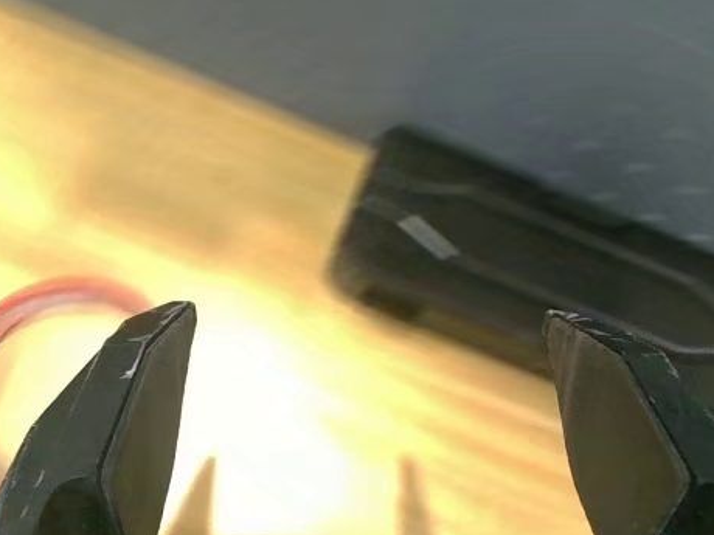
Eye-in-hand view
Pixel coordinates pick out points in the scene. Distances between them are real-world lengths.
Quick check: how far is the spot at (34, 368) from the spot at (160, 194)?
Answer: 3.7 inches.
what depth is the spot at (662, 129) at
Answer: 9.7 inches.
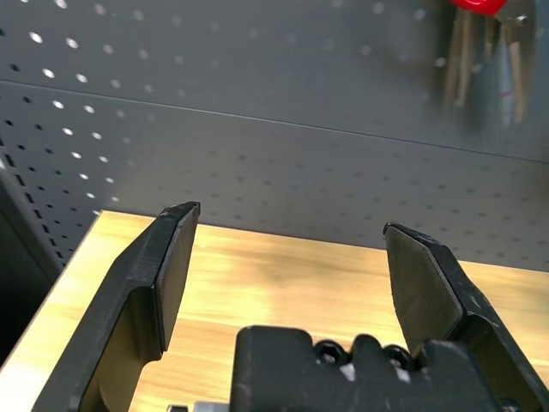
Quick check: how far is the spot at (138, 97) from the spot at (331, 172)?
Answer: 6.1 inches.
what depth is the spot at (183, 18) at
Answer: 8.0 inches.
